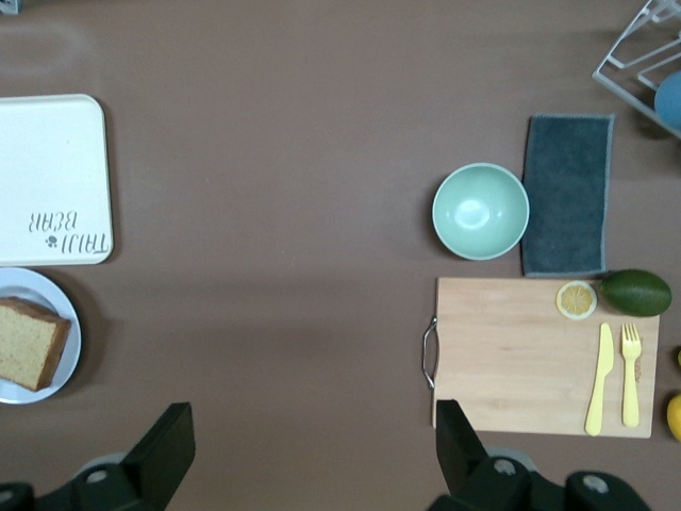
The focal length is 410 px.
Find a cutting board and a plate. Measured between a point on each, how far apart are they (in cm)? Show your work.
Cutting board: pixel (516, 362), depth ~ 62.4 cm
Plate: pixel (27, 284), depth ~ 64.5 cm
Offset across the image ~ 77.3 cm
Depth offset = 64.5 - 62.4 = 2.1 cm
Total distance = sqrt(offset across the image**2 + depth offset**2) = sqrt(77.3**2 + 2.1**2) = 77.3 cm
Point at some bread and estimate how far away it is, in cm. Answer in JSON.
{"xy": [34, 334], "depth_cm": 60.7}
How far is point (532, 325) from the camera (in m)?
0.619
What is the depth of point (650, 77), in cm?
59.2
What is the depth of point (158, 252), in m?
0.656
